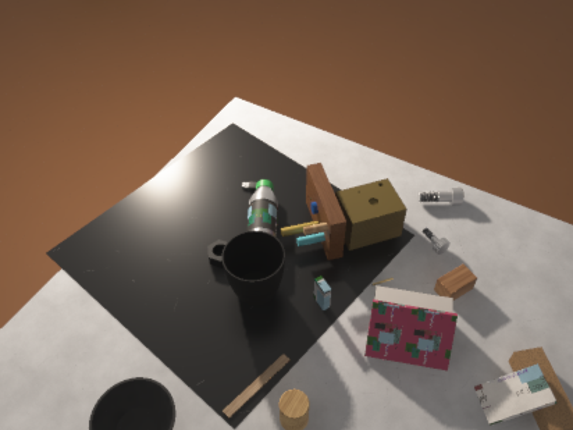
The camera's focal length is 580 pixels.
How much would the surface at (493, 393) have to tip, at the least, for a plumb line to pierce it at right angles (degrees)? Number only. 25
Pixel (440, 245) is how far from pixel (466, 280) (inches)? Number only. 3
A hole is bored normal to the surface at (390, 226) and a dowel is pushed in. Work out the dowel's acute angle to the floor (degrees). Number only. 0
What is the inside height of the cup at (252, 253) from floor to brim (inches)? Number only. 3
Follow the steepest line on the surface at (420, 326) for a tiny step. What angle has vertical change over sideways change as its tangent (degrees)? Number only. 51
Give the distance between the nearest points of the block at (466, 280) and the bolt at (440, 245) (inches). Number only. 2
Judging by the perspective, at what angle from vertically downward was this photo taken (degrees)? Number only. 40
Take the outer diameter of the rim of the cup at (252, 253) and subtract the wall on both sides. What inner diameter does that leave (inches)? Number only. 3
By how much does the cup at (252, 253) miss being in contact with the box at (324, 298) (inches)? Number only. 2
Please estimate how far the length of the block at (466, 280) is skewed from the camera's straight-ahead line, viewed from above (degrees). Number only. 59
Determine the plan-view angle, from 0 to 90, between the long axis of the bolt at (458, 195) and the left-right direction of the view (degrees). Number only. 1
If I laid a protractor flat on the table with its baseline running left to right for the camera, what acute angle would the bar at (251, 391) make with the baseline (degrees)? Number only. 45
